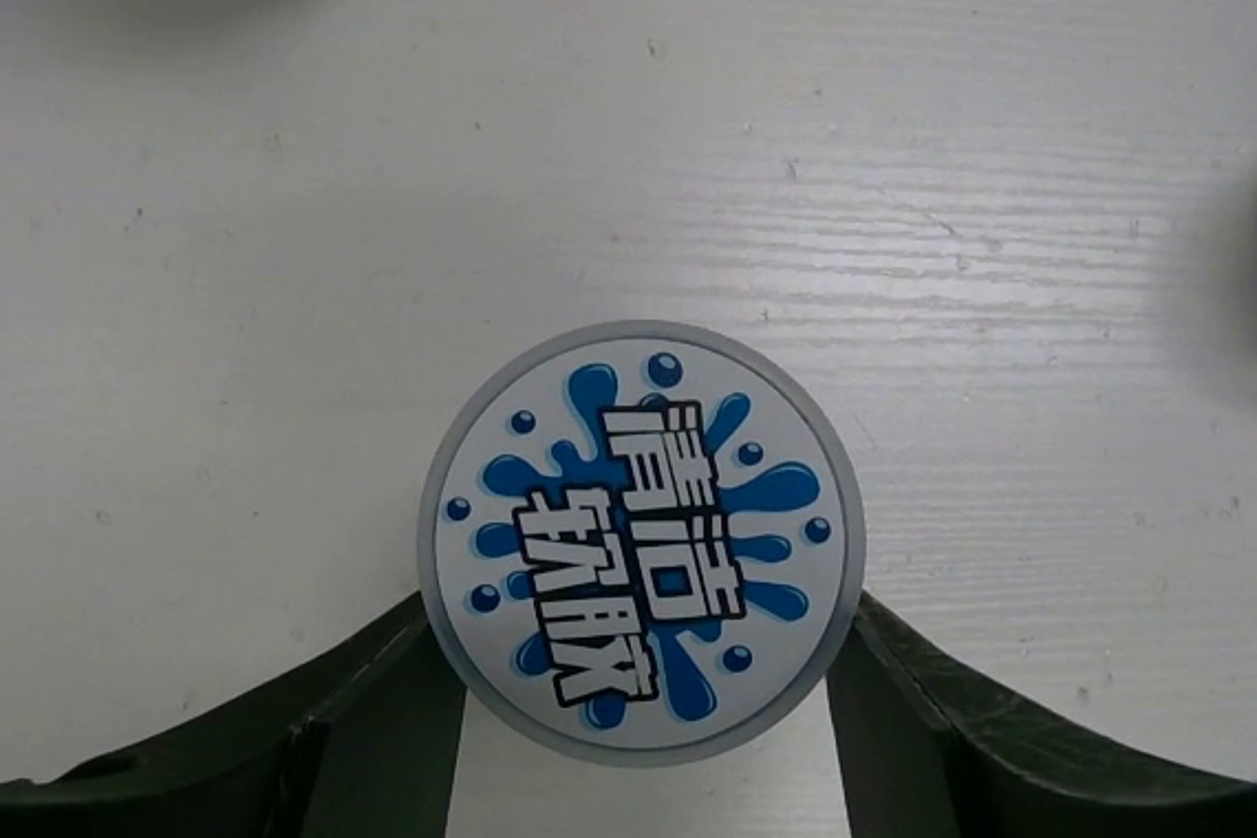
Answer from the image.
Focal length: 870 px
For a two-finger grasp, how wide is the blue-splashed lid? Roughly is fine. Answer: Approximately 6 centimetres.
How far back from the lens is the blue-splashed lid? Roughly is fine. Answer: 12 centimetres.
